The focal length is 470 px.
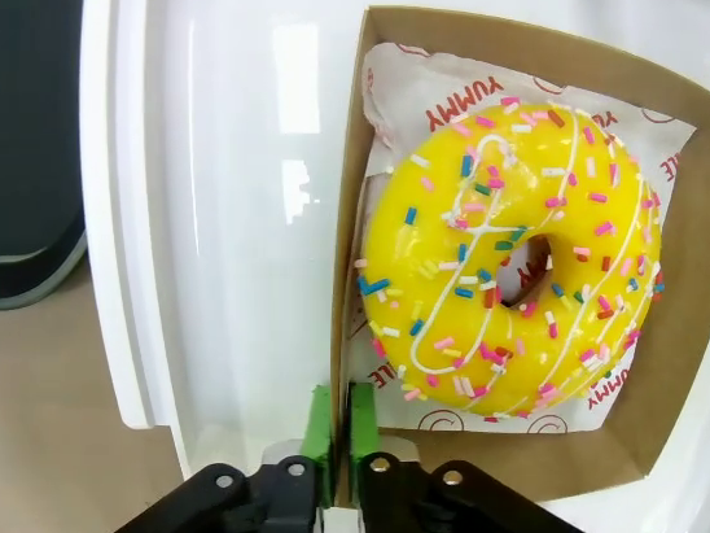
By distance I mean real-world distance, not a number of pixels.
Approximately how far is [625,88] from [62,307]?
0.206m

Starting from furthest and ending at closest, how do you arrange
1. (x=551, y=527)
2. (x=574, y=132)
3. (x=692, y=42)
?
(x=692, y=42) > (x=574, y=132) > (x=551, y=527)

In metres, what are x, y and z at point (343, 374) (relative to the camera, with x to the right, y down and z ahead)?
(-0.004, 0.033, 0.142)

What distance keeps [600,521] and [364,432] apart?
0.164 meters

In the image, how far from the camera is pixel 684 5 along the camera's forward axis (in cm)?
13.0

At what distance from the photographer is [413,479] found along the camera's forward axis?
0.100 metres

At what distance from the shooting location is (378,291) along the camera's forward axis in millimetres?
117

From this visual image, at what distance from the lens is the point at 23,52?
0.408ft

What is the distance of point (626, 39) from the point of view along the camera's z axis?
5.29 inches

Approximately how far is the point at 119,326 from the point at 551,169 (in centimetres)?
12.4

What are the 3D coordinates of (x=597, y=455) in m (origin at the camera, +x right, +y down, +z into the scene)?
(0.093, 0.073, 0.154)

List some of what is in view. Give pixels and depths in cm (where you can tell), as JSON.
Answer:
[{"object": "yellow donut", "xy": [515, 258]}, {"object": "cardboard holder", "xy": [702, 271], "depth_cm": 13.0}]

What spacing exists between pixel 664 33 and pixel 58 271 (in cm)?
23.1

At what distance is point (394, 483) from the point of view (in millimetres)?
96

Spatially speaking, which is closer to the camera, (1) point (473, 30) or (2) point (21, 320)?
(1) point (473, 30)

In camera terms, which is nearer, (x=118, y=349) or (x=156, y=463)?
(x=118, y=349)

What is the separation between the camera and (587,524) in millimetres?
188

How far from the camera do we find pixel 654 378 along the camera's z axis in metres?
0.146
